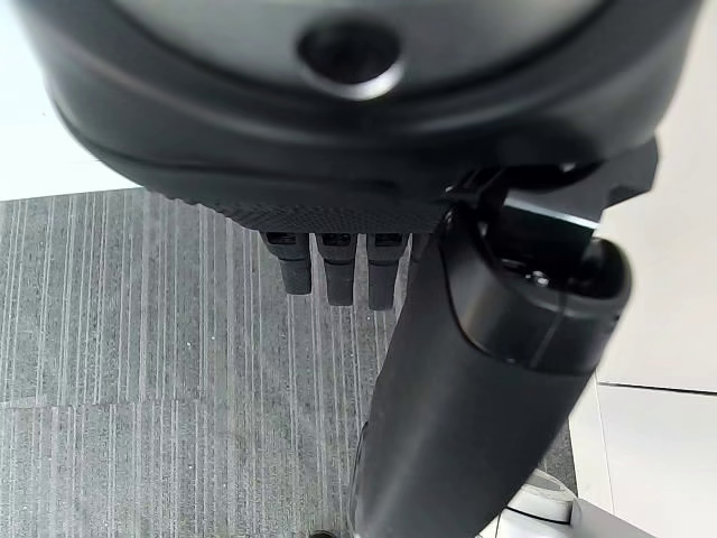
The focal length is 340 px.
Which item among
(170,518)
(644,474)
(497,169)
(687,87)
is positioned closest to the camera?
(497,169)

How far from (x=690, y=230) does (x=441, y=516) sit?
1.212 ft

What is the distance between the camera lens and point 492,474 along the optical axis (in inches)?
2.83

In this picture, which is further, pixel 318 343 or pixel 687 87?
pixel 318 343

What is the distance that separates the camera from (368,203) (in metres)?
0.07

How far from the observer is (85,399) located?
22.63 inches

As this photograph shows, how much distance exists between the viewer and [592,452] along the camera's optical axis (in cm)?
48.4

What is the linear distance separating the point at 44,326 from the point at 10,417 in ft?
0.55

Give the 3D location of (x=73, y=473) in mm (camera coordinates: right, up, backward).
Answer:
(-510, -321, -564)

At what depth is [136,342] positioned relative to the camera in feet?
1.91

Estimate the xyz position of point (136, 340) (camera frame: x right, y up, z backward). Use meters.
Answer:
(-0.411, -0.097, -0.582)

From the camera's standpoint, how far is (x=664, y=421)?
350 mm

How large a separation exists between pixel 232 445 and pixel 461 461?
0.60 m

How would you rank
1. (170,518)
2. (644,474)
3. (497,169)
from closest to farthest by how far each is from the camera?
(497,169) → (644,474) → (170,518)

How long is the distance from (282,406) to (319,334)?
134 millimetres

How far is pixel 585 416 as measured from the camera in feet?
1.62

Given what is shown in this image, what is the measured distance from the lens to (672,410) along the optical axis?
339 mm

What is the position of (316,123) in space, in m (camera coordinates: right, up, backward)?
(-0.008, 0.023, -0.049)

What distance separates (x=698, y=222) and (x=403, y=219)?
1.187ft

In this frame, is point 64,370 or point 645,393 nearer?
point 645,393

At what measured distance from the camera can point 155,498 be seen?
0.56 m

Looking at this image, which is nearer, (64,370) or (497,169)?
(497,169)

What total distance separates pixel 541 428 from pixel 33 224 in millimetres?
849
